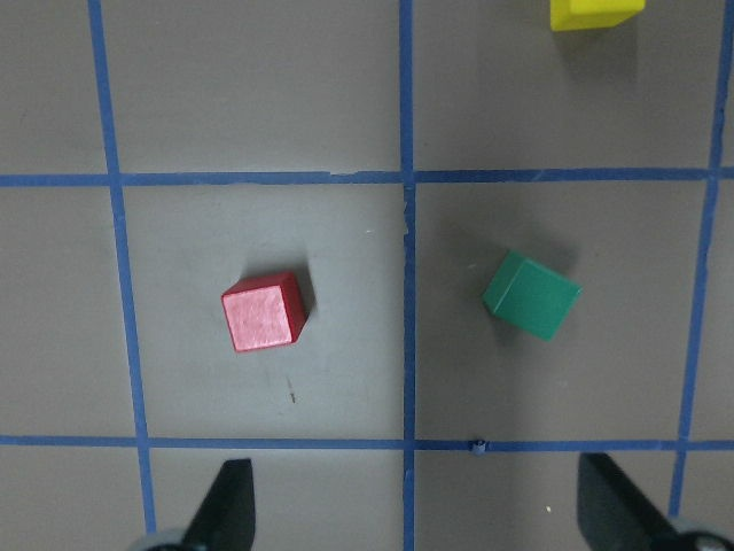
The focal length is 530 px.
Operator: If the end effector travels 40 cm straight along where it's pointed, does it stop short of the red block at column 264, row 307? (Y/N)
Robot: N.
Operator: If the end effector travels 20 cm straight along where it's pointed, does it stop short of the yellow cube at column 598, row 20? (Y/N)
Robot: Y.
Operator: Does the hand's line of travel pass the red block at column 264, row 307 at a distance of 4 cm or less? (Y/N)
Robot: N.
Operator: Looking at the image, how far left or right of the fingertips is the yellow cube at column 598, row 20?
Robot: 151 mm right.
